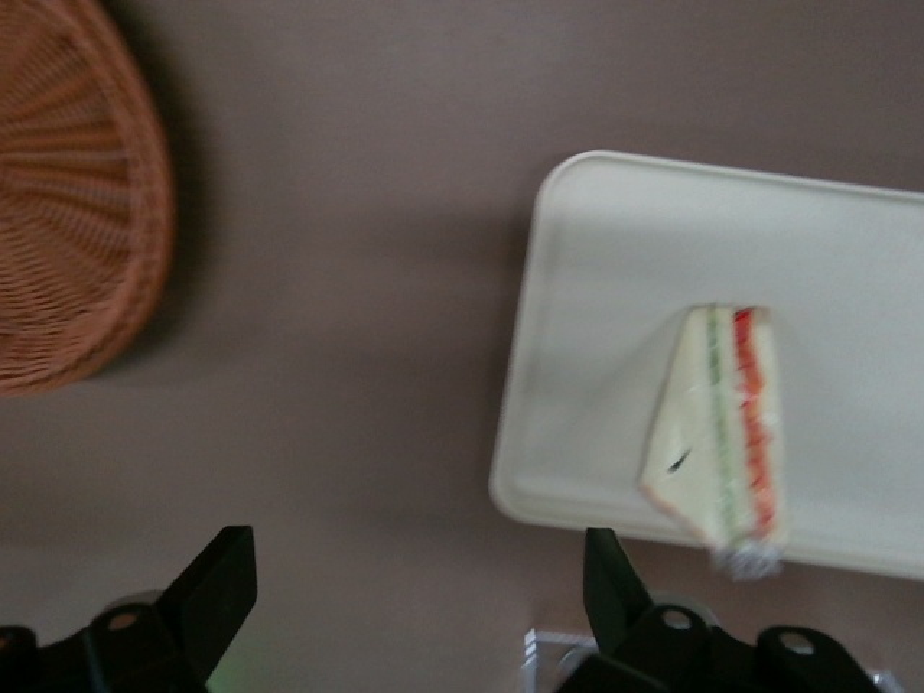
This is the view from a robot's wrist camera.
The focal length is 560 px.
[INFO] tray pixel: (x=607, y=319)
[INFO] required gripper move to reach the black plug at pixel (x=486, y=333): not in frame
